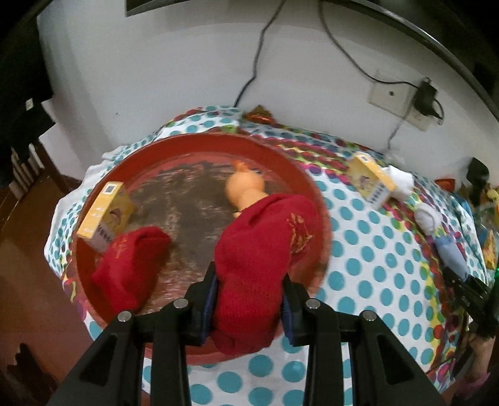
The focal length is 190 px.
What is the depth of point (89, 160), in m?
0.75
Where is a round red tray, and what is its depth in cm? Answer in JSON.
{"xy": [199, 144], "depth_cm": 30.9}
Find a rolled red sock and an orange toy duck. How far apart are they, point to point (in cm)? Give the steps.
Rolled red sock: at (262, 250), depth ~ 10.3 cm
Orange toy duck: at (243, 187), depth ~ 21.4 cm
Difference across the image ~ 5.2 cm
Depth difference = 21.4 - 10.3 = 11.1 cm
Distance = sqrt(difference across the image**2 + depth difference**2) = sqrt(5.2**2 + 11.1**2) = 12.3 cm
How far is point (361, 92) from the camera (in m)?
0.28
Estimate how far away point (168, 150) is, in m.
0.30
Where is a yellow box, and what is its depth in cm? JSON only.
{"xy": [104, 215], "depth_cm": 17.9}
